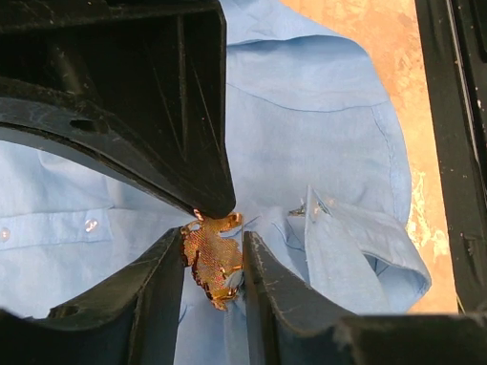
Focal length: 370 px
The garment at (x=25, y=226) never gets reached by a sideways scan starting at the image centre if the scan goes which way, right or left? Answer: right
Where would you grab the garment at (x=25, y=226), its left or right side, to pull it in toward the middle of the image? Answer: right
